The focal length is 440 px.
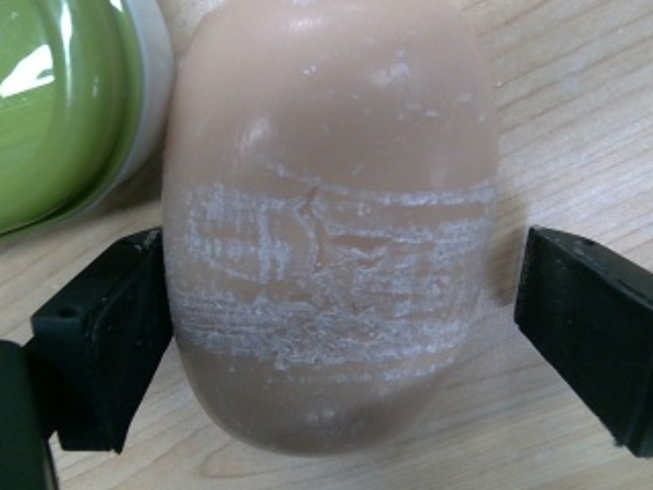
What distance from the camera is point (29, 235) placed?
0.09m

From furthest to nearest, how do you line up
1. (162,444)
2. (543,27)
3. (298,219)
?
(162,444), (543,27), (298,219)

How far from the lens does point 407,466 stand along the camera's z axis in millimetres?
121

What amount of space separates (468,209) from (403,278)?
14mm

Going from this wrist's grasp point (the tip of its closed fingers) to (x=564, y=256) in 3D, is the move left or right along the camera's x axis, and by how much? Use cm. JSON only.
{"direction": "right", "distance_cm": 3.7}

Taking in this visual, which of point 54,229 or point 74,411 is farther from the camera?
point 54,229

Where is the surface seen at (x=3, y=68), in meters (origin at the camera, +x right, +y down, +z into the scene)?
(-0.054, -0.030, 0.071)

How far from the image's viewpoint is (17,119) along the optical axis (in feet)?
0.24

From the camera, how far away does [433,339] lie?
70 mm

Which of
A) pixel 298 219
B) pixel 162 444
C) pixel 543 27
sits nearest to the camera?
pixel 298 219

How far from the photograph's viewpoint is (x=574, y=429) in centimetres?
12.0

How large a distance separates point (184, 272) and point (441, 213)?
38mm

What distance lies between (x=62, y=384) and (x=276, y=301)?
3.2 cm

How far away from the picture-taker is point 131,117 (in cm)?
5.7

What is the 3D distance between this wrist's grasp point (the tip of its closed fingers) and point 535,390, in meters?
0.06

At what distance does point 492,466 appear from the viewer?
0.404 feet

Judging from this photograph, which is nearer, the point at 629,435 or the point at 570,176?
the point at 629,435

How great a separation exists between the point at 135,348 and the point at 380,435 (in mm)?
44

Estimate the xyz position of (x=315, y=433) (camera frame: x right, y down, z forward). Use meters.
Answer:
(-0.002, 0.031, 0.074)

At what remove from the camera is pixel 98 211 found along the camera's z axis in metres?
0.09

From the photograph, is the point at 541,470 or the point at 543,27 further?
the point at 541,470

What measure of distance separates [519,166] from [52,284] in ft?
0.34

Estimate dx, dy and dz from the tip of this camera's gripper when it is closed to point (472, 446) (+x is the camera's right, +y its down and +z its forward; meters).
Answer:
(0.035, 0.052, 0.008)

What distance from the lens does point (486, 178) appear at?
0.07 metres

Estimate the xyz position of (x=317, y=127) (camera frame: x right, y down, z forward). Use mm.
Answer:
(-1, -15, 57)

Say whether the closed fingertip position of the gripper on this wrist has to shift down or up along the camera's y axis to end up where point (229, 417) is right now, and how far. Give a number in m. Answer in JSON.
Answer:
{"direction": "down", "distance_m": 0.027}

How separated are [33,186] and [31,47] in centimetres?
3.1
